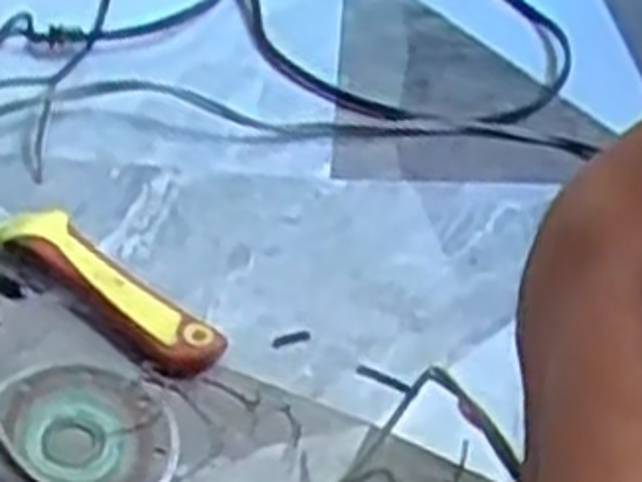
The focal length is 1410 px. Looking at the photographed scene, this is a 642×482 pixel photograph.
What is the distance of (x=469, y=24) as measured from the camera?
85.1 cm

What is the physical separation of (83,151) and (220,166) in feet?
0.240

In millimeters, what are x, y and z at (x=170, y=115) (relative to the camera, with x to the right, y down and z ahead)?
(-81, -67, 758)

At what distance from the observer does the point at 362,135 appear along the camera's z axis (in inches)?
30.77

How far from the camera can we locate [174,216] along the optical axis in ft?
2.337

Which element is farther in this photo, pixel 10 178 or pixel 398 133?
pixel 398 133

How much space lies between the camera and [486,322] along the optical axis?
0.712m

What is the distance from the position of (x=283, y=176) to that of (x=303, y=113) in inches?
1.54

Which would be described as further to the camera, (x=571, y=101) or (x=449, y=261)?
(x=571, y=101)

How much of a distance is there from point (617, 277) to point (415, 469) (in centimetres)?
20.5

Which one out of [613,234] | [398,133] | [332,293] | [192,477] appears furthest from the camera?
[398,133]

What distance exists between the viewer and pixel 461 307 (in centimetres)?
71.8

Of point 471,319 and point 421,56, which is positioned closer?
point 471,319

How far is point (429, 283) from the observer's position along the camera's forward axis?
0.716m

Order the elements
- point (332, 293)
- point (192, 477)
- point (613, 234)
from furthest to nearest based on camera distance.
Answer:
point (332, 293) → point (192, 477) → point (613, 234)

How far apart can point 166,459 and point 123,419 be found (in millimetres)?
28

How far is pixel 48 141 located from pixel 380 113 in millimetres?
186

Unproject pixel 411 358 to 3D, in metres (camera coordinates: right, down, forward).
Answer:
(0.044, 0.057, 0.682)

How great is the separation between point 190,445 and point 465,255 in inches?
7.39

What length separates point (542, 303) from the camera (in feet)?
1.596

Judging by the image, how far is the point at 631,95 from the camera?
32.40 inches

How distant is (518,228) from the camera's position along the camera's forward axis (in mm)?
752

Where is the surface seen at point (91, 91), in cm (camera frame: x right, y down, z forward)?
(-12.5, -8.1, 76.8)
